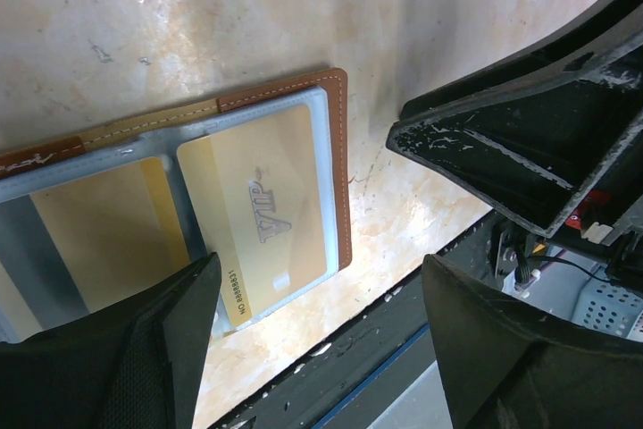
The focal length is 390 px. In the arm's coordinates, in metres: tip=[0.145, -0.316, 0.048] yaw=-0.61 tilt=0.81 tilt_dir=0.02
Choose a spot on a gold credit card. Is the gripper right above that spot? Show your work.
Gold credit card: pixel (248, 165)
Going straight down, the gripper lands at: (278, 238)
Gap right in the picture ~ -0.013 m
Gap up in the picture ~ 0.036 m
Picture right, in the arm's axes = (cos(yaw), sin(yaw)) = (cos(-0.61), sin(-0.61)) = (0.820, -0.573)
Picture up, in the arm's axes = (-sin(yaw), cos(yaw)) = (0.573, 0.820)
Move = gap right * picture right + gap up * picture up = -0.013 * (0.820, -0.573) + 0.036 * (0.573, 0.820) = (0.010, 0.037) m
Goal = tip + move = (0.145, -0.316) + (0.010, 0.037) = (0.155, -0.279) m
Distance to move = sqrt(0.010**2 + 0.037**2) = 0.038 m
Lined up (within 0.02 m)? 0.038 >= 0.02, so no
